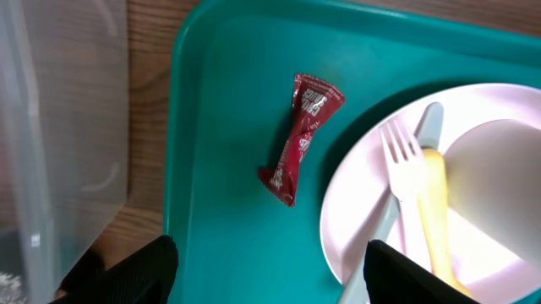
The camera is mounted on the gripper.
In this wrist-cam shot, is the red wrapper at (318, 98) on the left or the right side of the fingers? Use a full sentence.
To grasp the red wrapper, the jaws have to slide right.

Going 1.5 inches along the direction the fingers point: short of the red wrapper still?
Yes.

